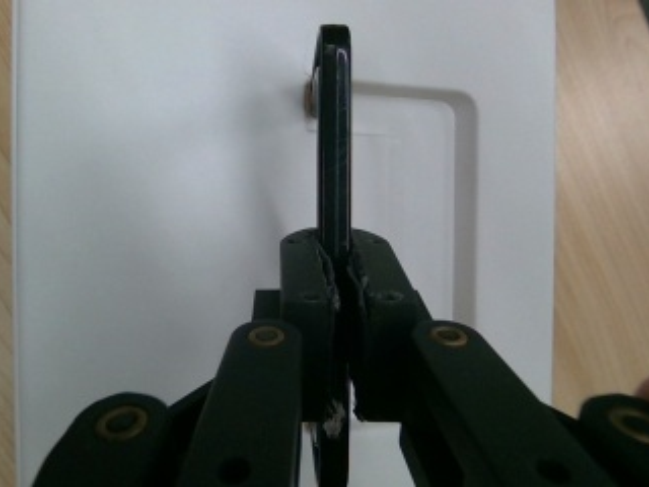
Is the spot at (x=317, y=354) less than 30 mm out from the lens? no
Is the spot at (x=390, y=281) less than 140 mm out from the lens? yes
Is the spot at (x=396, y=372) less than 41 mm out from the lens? no
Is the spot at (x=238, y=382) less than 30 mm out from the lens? no
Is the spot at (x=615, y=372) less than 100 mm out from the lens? no
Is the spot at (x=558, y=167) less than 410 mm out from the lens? yes
